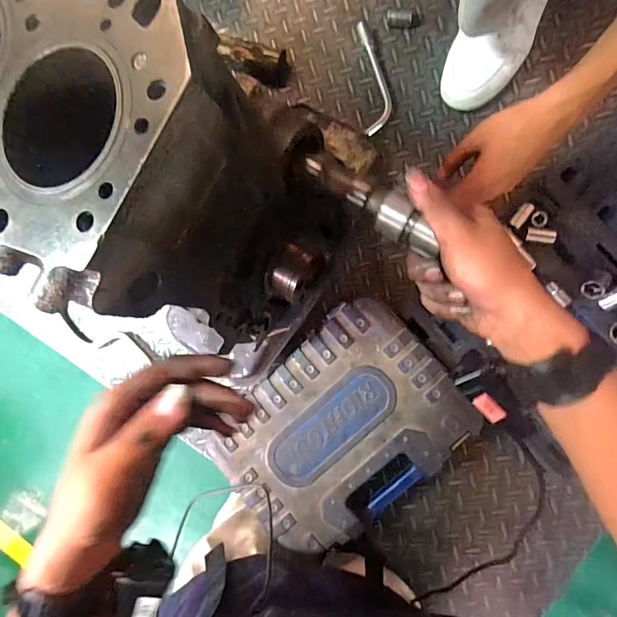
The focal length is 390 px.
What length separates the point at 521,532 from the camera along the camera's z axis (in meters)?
0.612

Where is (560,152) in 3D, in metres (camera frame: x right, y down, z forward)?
(0.380, -0.235, 0.583)

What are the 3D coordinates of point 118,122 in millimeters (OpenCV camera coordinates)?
(-104, -102, 213)

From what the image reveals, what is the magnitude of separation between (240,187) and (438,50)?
1.689 feet

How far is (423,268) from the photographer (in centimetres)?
31.2

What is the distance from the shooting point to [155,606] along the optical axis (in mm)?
261

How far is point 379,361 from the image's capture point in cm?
58.1

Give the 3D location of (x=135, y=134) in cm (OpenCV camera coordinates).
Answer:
(-9.4, -9.5, 21.1)

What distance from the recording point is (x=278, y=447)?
0.600m

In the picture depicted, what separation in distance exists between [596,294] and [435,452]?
0.326 metres

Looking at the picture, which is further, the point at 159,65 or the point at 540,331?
the point at 540,331

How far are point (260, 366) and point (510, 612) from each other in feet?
1.787

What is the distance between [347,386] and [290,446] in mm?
128

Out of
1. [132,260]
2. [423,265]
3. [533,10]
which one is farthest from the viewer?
[533,10]

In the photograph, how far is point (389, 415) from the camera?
57.5 cm

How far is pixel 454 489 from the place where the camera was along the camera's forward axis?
0.631m

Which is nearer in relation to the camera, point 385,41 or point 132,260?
point 132,260

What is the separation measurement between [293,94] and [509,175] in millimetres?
410

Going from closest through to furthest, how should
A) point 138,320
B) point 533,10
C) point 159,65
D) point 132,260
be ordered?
point 159,65, point 132,260, point 533,10, point 138,320

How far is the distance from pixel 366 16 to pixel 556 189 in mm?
410

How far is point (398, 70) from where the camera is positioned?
62.8 cm

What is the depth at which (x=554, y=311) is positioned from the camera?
0.263m

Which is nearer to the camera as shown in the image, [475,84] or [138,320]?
[475,84]
